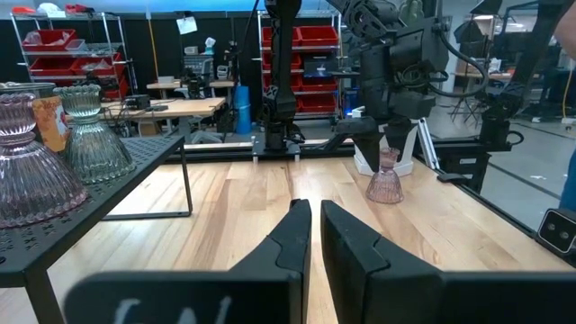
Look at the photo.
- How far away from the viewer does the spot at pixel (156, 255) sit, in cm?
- 39.8 centimetres
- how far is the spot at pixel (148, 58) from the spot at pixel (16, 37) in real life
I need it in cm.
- 173.9 centimetres
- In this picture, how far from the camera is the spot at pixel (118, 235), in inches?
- 17.6 inches
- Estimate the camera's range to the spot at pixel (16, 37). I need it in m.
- 3.946 metres
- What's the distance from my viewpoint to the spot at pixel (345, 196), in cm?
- 55.3 centimetres
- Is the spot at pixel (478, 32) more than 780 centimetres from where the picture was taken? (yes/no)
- no
